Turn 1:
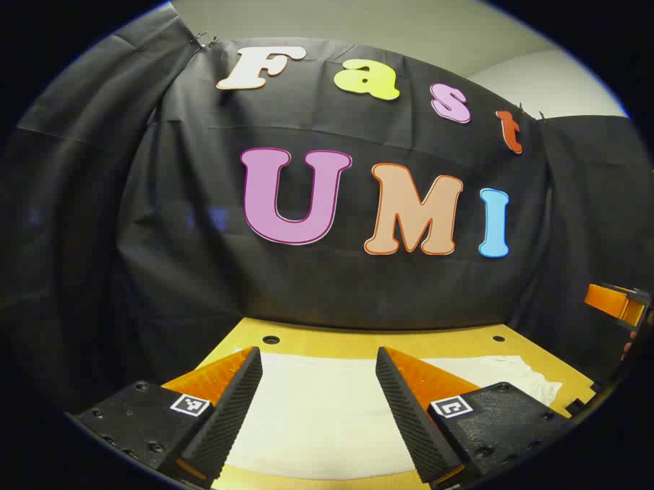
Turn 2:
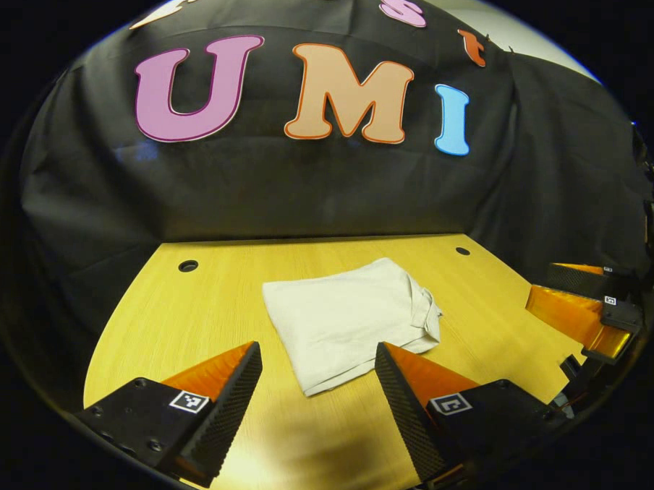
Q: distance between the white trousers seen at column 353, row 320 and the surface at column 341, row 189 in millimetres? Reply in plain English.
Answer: Straight-line distance, the white trousers seen at column 353, row 320 to the surface at column 341, row 189: 369 mm.
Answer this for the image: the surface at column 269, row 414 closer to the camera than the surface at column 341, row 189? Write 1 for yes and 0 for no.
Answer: 1
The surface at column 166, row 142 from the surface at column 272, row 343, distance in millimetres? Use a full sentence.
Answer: Measured in 3D, the distance from the surface at column 166, row 142 to the surface at column 272, row 343 is 526 mm.
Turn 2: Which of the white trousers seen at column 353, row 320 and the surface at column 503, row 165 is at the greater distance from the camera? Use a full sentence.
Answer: Depth comparison of the white trousers seen at column 353, row 320 and the surface at column 503, row 165: the farther is the surface at column 503, row 165.
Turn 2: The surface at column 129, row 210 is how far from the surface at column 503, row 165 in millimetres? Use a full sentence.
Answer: The actual distance between the surface at column 503, row 165 and the surface at column 129, row 210 is close to 1242 mm.
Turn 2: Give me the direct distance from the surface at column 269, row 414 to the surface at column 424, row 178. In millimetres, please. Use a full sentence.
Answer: Measured point to point, the surface at column 269, row 414 and the surface at column 424, row 178 are 707 mm apart.
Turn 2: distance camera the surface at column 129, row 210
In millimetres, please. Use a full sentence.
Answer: In camera coordinates, the surface at column 129, row 210 has a depth of 441 mm.
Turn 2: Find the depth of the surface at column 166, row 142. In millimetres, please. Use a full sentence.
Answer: In camera coordinates, the surface at column 166, row 142 has a depth of 378 mm.
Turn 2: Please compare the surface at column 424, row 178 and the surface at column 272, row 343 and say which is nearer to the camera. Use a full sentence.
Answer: Between the surface at column 424, row 178 and the surface at column 272, row 343, the one closer to the camera is the surface at column 272, row 343.
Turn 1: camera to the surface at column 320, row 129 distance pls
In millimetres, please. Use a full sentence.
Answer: Looking through the camera, the surface at column 320, row 129 is about 625 mm away.
